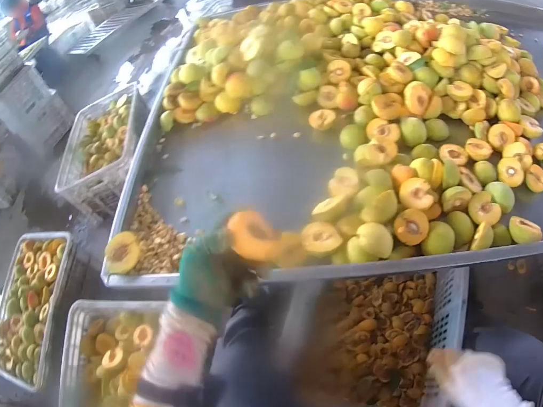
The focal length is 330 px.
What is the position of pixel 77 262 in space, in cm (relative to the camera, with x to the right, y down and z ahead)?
(-68.9, 19.6, 99.5)

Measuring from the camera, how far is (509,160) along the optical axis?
1.805 ft

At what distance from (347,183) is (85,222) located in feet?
4.122

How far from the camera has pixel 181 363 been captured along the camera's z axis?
323 mm

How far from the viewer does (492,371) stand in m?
0.293

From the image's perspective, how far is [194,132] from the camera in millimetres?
835

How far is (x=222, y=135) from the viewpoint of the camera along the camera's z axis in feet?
2.656

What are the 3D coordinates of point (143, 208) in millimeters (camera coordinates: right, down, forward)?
(-294, 7, 710)

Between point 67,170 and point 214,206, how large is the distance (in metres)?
0.939

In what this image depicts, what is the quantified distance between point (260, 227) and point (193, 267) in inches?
3.70

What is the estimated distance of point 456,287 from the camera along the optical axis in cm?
63.5

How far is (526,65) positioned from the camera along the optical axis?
72.5 cm

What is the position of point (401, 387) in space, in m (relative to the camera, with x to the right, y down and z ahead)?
(0.318, 0.455, 0.671)

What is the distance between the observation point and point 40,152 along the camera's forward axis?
5.891 ft

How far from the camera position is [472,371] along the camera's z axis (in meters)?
0.305
